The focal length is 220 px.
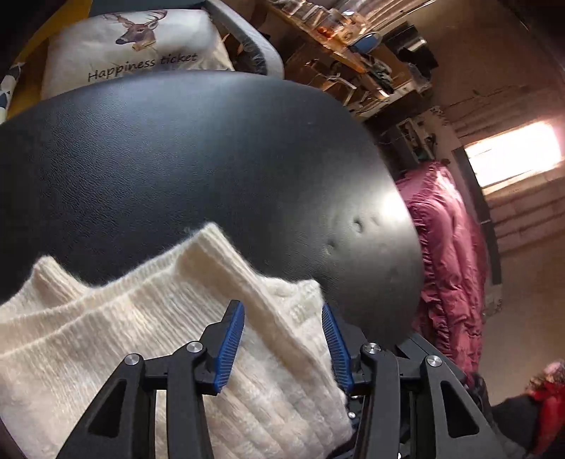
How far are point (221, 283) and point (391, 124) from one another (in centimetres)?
262.5

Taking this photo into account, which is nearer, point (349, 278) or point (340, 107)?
point (349, 278)

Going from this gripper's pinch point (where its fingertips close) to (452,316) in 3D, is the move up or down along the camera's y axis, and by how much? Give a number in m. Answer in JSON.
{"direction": "down", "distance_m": 0.294}

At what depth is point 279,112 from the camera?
276mm

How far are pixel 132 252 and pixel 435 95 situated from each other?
2947mm

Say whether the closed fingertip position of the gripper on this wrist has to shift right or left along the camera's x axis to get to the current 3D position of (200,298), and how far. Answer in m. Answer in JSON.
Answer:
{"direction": "left", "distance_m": 0.057}

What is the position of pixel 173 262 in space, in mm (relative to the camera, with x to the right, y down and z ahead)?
(-81, 11, 149)

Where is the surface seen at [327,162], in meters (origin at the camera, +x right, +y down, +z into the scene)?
(0.072, -0.131, 0.310)

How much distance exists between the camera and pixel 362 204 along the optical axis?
340 mm

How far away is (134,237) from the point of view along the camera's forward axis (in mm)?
138

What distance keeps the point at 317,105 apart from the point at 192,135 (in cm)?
28.6

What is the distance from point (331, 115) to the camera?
1.229 feet

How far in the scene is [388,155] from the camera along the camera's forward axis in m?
2.04

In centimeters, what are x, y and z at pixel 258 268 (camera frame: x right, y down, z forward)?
(-2.1, 1.8, 19.6)

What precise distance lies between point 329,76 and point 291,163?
3.021ft

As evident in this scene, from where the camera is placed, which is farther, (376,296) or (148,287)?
(376,296)

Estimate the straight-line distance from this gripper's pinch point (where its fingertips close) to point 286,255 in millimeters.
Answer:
91

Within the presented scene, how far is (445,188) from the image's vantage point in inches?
47.00

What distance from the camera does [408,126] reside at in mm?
1843

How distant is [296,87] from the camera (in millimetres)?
332

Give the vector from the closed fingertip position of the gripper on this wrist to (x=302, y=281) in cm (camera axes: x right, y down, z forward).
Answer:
(2.2, 0.0, 8.9)

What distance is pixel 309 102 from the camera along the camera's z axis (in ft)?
1.11

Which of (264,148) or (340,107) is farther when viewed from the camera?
(340,107)

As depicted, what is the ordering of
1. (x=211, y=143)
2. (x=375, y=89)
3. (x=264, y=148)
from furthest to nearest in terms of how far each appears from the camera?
(x=375, y=89)
(x=264, y=148)
(x=211, y=143)

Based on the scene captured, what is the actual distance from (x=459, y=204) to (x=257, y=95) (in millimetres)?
2030

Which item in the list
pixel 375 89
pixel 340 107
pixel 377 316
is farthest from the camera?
pixel 375 89

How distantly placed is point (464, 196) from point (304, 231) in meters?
2.78
